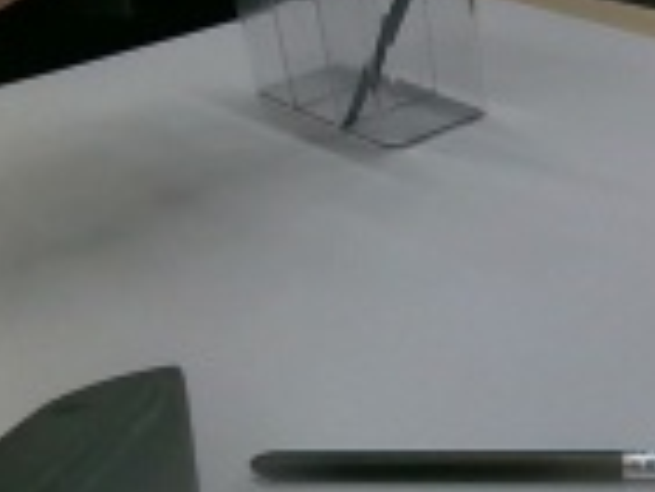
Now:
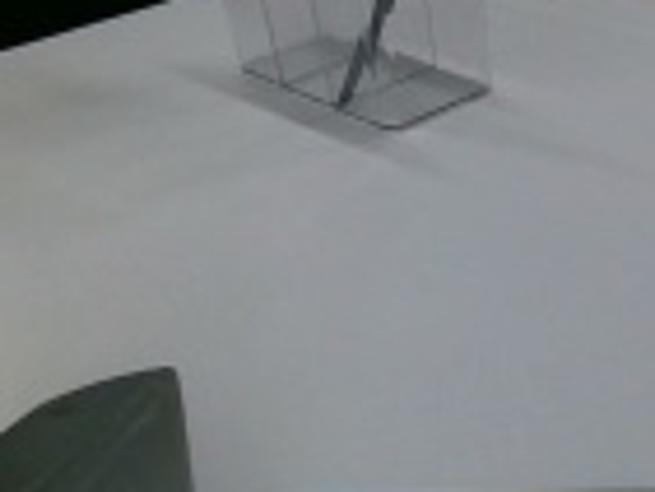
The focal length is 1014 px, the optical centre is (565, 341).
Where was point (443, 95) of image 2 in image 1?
[442, 118]
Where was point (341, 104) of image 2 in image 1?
[346, 125]
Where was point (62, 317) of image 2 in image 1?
[89, 308]
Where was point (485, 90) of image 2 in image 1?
[481, 114]
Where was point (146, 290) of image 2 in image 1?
[165, 285]
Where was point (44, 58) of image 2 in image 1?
[76, 82]
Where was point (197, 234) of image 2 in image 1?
[213, 238]
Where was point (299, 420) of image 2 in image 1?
[298, 395]
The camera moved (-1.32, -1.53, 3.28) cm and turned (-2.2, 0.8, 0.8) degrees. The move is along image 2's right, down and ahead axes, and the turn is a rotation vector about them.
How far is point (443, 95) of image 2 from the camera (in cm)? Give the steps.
Match in image 1: (442, 118)
Lens distortion: small
Without the rotation = (442, 118) rotated by (2.2, -0.8, -0.8) degrees = (423, 78)
Shift in x = 423 - 443 = -20 px
Pixels from centre = 423 - 565 = -142 px
Depth = (focal length * move right - pixels from centre * move ahead) / shift = (1014 * (-1.32) - (-142) * 3.28) / (-20) = (-1338.48 - (-465.76)) / (-20) = -872.72 / (-20) = 43.6 cm
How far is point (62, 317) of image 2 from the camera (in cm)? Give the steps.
Match in image 1: (89, 308)
Lens distortion: small
Without the rotation = (89, 308) rotated by (2.2, -0.8, -0.8) degrees = (70, 275)
Shift in y = 275 - 317 = -42 px
Pixels from centre = 275 - 341 = -66 px
Depth = (focal length * move down - pixels from centre * move ahead) / shift = (1014 * (-1.53) - (-66) * 3.28) / (-42) = (-1551.42 - (-216.48)) / (-42) = -1334.94 / (-42) = 31.8 cm
